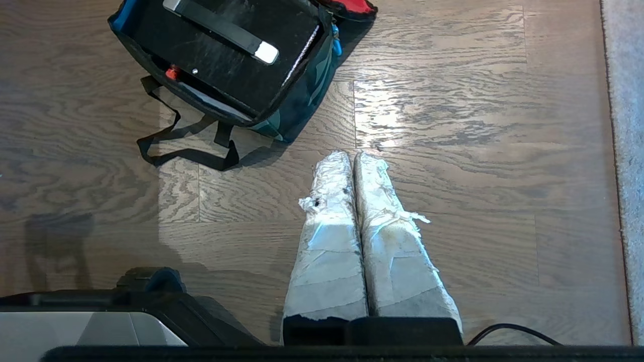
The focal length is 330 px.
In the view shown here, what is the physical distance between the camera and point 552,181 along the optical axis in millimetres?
582

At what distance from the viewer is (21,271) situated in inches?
25.42

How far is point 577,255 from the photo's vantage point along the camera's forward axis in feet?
1.896

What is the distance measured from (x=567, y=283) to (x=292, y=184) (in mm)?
524

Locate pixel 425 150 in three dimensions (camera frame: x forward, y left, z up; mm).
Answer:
(599, -191, 63)

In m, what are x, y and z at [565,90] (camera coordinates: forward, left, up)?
(0.589, -0.444, 0.173)

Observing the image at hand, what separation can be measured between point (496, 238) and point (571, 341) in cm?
22.3

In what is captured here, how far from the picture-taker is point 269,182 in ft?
2.026

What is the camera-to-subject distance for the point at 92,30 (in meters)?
0.655

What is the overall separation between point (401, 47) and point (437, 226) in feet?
1.119

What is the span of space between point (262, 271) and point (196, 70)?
36.5cm

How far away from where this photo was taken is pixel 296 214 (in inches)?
24.05

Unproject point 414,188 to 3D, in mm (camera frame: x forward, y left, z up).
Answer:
(597, -170, -8)

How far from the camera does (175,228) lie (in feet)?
2.056

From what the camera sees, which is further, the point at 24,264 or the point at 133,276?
the point at 24,264

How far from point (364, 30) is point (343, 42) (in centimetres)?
4.8

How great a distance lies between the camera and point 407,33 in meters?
0.612

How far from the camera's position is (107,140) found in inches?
25.34

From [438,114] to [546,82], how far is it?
0.671 feet
